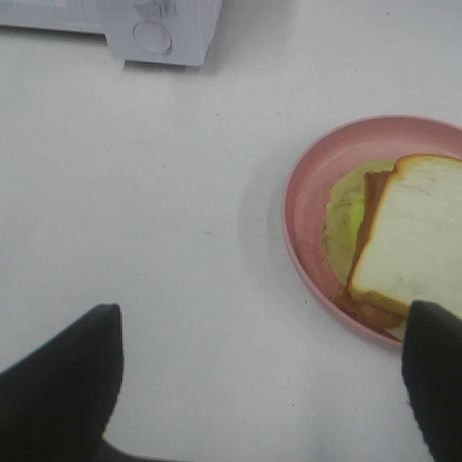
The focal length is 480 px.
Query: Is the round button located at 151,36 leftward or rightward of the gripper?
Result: Left
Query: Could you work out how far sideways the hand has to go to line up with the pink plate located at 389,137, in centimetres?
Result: Right: 12 centimetres
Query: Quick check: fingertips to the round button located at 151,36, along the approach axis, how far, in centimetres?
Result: 38 centimetres
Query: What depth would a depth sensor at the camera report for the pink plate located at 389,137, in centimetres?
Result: 43 centimetres
